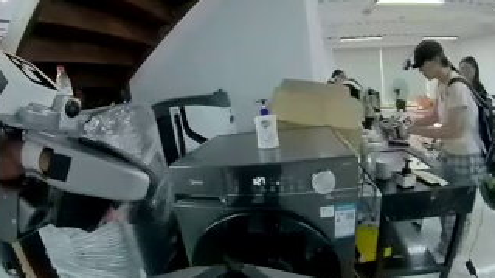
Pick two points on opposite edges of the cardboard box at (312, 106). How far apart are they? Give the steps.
Actual size ≈ 57.7 cm
Endpoints: (273, 93), (360, 123)
Size in the image = √((360 − 273)² + (123 − 93)²) = 92 px
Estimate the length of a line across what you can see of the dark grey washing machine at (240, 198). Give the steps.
Actual size ≈ 58.6 cm
Endpoints: (174, 193), (358, 207)
Size in the image = √((358 − 174)² + (207 − 193)²) = 185 px
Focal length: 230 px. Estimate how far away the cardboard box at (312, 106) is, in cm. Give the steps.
Depth = focal length × actual size ÷ size in the image = 230 × 57.7 ÷ 92 = 144.2 cm
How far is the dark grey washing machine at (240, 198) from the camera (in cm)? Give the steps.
Depth = focal length × actual size ÷ size in the image = 230 × 58.6 ÷ 185 = 72.9 cm
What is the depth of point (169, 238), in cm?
117.4
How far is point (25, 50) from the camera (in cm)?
102.5
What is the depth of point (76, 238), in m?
0.946
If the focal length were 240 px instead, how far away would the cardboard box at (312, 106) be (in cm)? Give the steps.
Depth = focal length × actual size ÷ size in the image = 240 × 57.7 ÷ 92 = 150.5 cm
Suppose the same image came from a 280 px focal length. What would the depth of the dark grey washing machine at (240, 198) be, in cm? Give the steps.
Depth = focal length × actual size ÷ size in the image = 280 × 58.6 ÷ 185 = 88.7 cm
